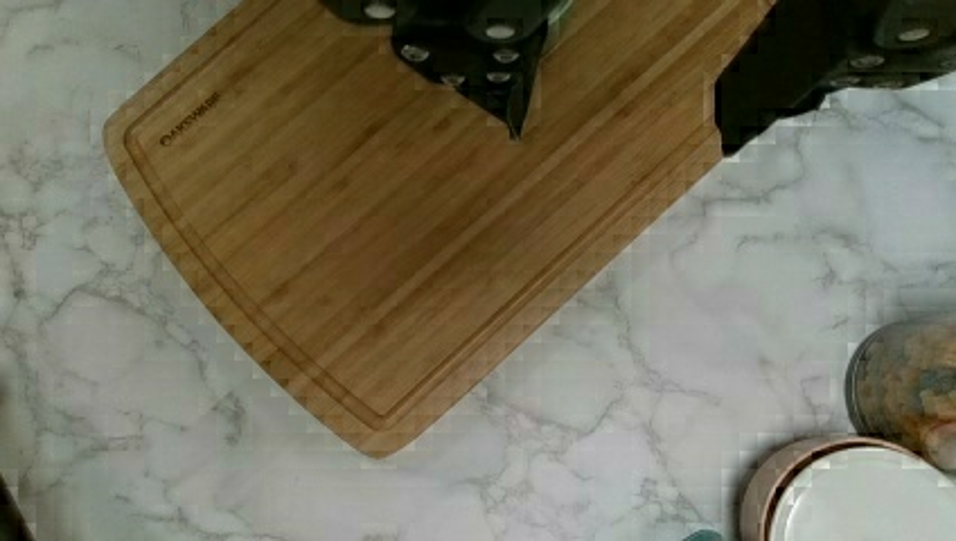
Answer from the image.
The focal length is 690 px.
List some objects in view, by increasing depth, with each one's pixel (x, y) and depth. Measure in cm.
- white round lid container: [855, 494], 38.0 cm
- glass jar: [900, 382], 39.3 cm
- wooden cutting board: [375, 240], 44.1 cm

